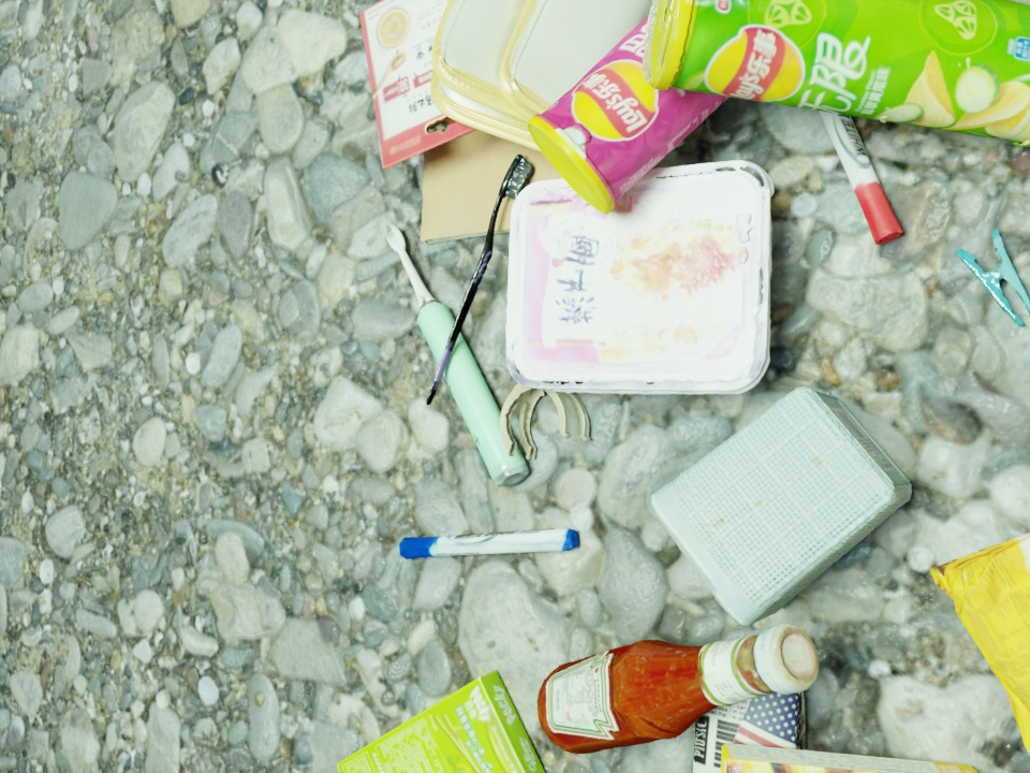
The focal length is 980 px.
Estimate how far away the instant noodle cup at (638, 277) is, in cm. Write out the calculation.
Endpoints: (506, 277), (771, 277)
Actual size ~ 16.8 cm
Size in pixels = 771 - 506 = 265 px
Distance from the camera = focal length * actual size / size in pixels = 980 * 16.8 / 265 = 62.1 cm
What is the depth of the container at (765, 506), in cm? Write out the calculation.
Endpoints: (697, 571), (873, 438)
Actual size ~ 12.6 cm
Size in pixels = sqrt((873 - 697)**2 + (571 - 438)**2) = 221 px
Distance from the camera = focal length * actual size / size in pixels = 980 * 12.6 / 221 = 55.9 cm
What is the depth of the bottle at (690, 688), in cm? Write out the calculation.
Endpoints: (537, 711), (818, 660)
Actual size ~ 16.5 cm
Size in pixels = sqrt((818 - 537)**2 + (711 - 660)**2) = 286 px
Distance from the camera = focal length * actual size / size in pixels = 980 * 16.5 / 286 = 56.5 cm
